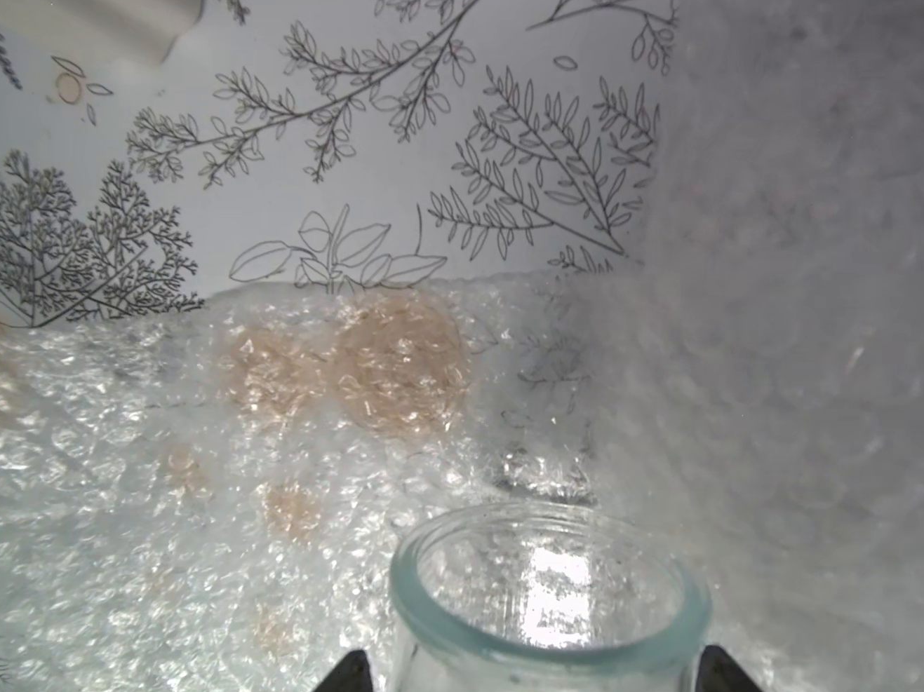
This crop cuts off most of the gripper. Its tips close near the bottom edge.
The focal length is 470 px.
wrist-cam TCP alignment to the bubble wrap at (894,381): 9 cm right; 4 cm up.
